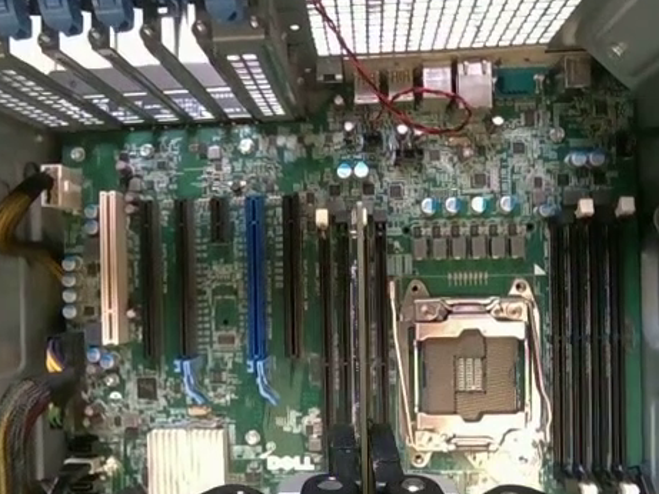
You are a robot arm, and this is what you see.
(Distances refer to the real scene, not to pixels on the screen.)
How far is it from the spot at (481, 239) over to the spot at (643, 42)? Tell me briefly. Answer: Straight line: 115 mm.
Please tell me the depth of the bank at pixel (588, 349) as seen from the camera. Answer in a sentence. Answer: The camera is 300 mm from the bank at pixel (588, 349).
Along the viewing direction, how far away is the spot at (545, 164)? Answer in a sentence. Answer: It's about 310 mm away.
